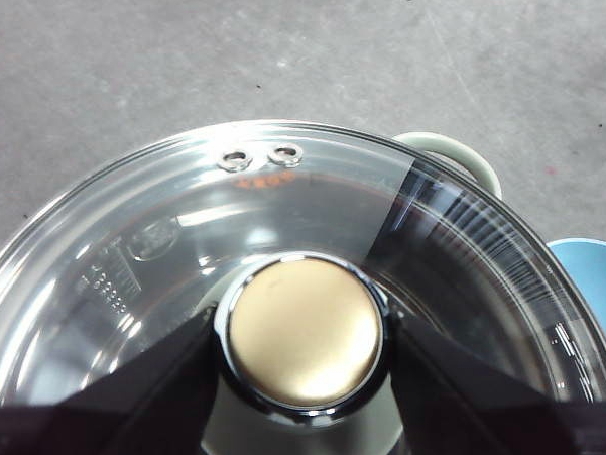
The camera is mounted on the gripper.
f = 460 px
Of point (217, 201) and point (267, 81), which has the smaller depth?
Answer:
Point (217, 201).
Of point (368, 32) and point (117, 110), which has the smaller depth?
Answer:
Point (117, 110).
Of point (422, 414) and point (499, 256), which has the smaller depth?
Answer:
Point (422, 414).
